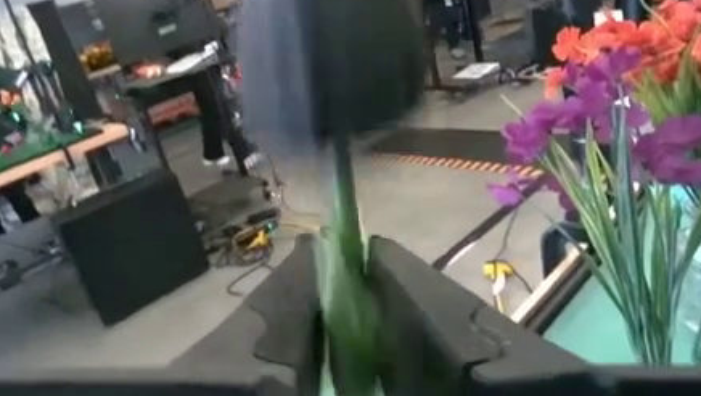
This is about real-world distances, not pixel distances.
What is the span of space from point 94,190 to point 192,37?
1.104 meters

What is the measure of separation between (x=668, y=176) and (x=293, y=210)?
10.046 ft

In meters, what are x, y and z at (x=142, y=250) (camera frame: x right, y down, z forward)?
(-1.074, 0.269, 2.600)

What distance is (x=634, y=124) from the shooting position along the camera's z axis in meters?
0.320

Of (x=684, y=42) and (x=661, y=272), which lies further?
(x=684, y=42)

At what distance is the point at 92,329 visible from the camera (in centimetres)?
258.9

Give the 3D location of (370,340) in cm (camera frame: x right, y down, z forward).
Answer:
(0.3, 2.4, 9.0)

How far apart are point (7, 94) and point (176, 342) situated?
5.360 ft

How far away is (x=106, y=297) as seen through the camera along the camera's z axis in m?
2.509

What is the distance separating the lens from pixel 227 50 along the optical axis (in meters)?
3.229

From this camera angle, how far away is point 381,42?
0.300 feet

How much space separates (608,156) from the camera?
13.08 inches

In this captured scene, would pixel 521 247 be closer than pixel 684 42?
No

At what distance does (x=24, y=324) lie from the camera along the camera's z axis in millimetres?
2758

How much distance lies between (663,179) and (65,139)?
2.804 m

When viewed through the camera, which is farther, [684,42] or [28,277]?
[28,277]

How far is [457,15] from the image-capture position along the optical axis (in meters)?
4.845
